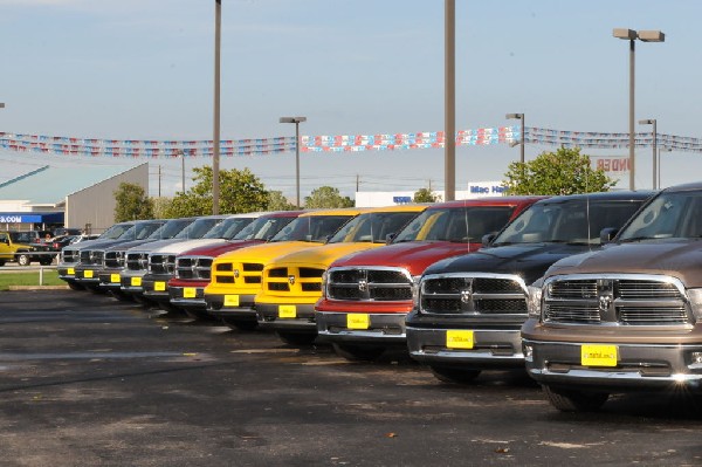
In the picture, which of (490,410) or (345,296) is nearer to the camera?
(490,410)

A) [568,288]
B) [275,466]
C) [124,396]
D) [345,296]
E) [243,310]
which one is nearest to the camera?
[275,466]

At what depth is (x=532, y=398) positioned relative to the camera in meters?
12.8

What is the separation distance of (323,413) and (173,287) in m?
11.2

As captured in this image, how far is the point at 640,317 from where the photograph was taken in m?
10.6

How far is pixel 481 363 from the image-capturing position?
504 inches

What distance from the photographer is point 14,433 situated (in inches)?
422

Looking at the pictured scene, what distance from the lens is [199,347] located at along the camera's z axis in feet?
61.2

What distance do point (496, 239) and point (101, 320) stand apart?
38.0ft

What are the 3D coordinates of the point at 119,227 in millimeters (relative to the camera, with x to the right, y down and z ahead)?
(-5546, -140, 33562)

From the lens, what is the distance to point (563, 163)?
141ft

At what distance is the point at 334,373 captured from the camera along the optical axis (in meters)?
15.0

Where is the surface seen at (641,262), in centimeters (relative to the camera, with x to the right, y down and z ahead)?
(223, 22, 1074)

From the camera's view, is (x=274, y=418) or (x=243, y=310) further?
(x=243, y=310)

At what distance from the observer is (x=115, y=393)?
13.3 meters

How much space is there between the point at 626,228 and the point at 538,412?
192 cm

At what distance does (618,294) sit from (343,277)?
208 inches

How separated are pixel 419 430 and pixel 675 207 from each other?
11.1ft

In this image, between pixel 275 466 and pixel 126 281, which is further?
pixel 126 281

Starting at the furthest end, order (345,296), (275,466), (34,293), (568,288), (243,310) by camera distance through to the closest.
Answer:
(34,293) > (243,310) > (345,296) > (568,288) > (275,466)

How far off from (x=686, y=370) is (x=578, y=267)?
1.24 m

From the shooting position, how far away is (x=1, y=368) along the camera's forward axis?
15.9 m

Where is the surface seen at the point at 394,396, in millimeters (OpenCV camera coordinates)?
(406, 1507, 12953)
